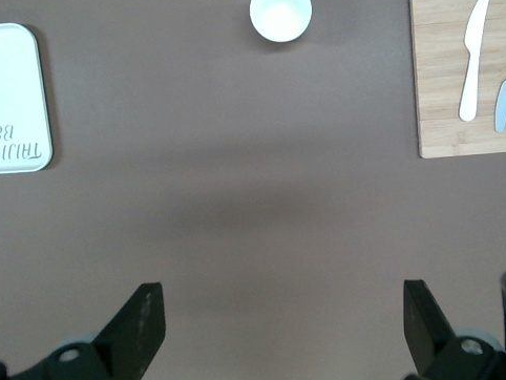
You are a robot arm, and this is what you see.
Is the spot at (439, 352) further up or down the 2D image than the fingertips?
down
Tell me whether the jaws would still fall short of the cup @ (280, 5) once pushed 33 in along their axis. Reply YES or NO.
NO
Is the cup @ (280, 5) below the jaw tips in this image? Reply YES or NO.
NO
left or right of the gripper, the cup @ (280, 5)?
left
